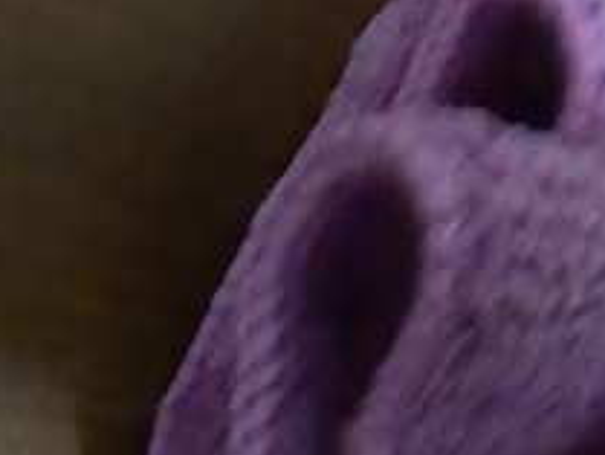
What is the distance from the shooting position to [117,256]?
0.320 ft

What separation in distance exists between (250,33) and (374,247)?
3.8 cm

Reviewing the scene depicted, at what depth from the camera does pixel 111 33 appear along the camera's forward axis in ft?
0.305

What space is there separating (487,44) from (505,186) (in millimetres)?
33

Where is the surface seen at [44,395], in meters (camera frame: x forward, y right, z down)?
(0.096, -0.025, 0.017)

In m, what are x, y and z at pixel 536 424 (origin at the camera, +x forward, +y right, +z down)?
(0.074, 0.019, 0.016)

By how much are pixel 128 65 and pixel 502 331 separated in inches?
1.82

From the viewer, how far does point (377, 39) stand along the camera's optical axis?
0.107 m

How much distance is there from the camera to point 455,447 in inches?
2.77

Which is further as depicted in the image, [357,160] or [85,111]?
[85,111]

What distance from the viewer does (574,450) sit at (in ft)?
0.252

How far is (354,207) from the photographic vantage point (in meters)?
0.071

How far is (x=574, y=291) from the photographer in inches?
2.85

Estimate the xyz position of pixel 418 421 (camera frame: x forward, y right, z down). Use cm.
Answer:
(6.8, 0.9, 1.4)

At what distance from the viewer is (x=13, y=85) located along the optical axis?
8.9 centimetres

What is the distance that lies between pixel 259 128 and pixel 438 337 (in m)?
0.044

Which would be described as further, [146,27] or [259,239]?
[146,27]

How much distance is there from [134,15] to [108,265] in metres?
0.024

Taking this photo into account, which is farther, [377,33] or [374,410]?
[377,33]

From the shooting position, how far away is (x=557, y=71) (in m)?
0.091
